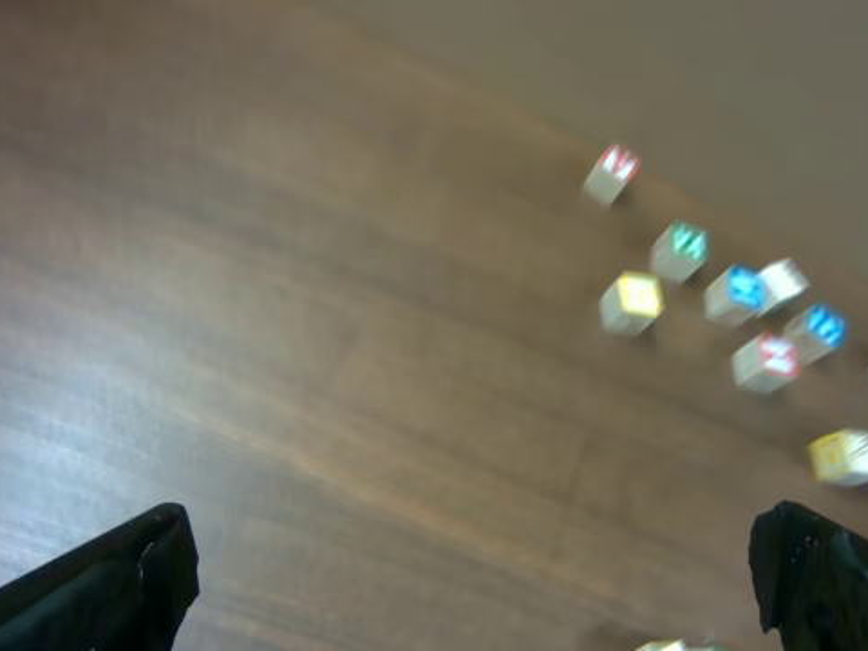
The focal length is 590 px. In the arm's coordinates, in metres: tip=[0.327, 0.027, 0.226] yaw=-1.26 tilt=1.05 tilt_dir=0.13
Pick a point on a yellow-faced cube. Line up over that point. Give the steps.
Yellow-faced cube: at (633, 297)
Spot straight below the gripper: (336, 641)
Offset right in the image ~ 0.178 m
Offset up in the image ~ 0.223 m
Image right, in the arm's axes = (cos(yaw), sin(yaw)) = (cos(-1.26), sin(-1.26)) = (0.306, -0.952)
Image up, in the arm's axes = (-sin(yaw), cos(yaw)) = (0.952, 0.306)
Move = offset right * image right + offset up * image up = 0.178 * (0.306, -0.952) + 0.223 * (0.952, 0.306) = (0.267, -0.101) m
New position = tip + move = (0.327, 0.027) + (0.267, -0.101) = (0.594, -0.074) m
Distance to move = sqrt(0.267**2 + (-0.101)**2) = 0.285 m
Lined up before the move (within 0.02 m)? 0.285 >= 0.02, so no
